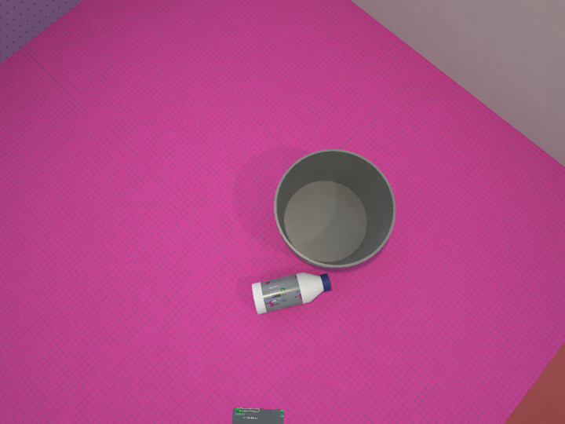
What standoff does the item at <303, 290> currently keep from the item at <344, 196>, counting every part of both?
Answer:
Approx. 1 cm
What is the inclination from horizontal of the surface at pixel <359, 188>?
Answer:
Approx. 79°
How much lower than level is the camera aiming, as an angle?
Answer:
Approx. 78°
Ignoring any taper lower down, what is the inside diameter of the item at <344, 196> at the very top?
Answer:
Approx. 18 cm
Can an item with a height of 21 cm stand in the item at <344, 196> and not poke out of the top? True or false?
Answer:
False
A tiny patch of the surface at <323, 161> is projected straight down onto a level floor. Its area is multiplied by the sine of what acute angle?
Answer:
Approx. 3°
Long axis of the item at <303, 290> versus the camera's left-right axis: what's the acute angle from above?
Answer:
Approx. 13°
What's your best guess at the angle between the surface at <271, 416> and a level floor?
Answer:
Approx. 0°
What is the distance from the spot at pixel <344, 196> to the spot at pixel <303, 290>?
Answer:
Approx. 20 cm
